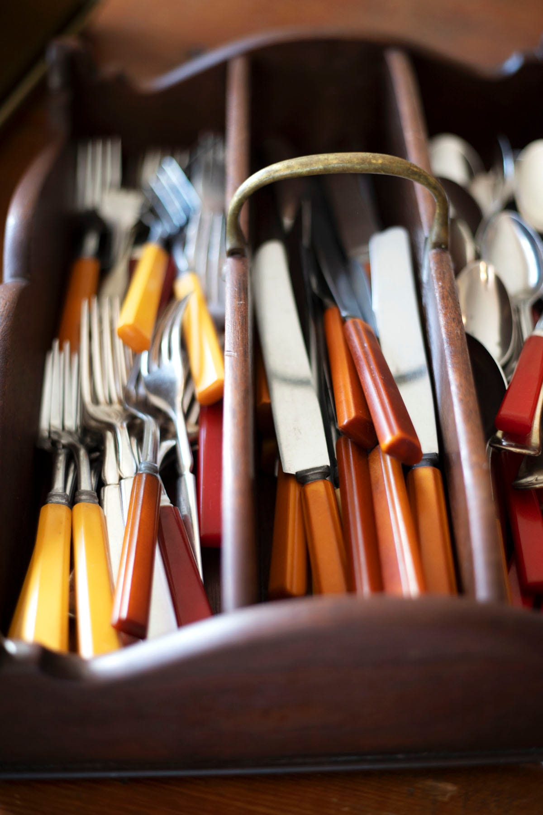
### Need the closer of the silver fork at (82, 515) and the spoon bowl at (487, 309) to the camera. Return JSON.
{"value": "silver fork"}

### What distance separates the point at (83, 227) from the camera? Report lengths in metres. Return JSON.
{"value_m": 0.559}

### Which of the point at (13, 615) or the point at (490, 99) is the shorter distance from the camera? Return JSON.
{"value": "point at (13, 615)"}

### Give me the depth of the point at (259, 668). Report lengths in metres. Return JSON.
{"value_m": 0.350}

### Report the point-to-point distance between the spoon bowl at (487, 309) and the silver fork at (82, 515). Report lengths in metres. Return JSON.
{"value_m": 0.212}

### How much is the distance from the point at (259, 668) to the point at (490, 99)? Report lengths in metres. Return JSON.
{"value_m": 0.379}

